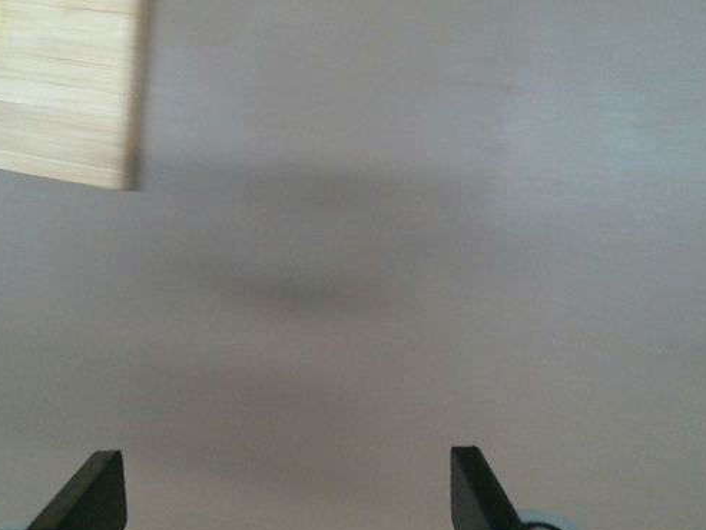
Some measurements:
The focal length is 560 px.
Q: Distance of pixel <367, 300> from camera < 45 inches? Reply YES or NO.
A: YES
Q: What distance is pixel <194, 53> from the camera at?
A: 18.5 inches
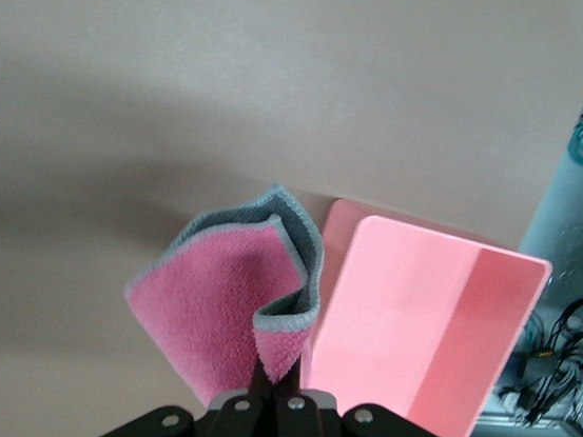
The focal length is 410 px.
Q: Distance of pixel <5, 75> from camera < 30 inches? Reply YES or NO.
A: YES
Q: What distance is pixel <543, 361> from the camera at?
A: 59.6 inches
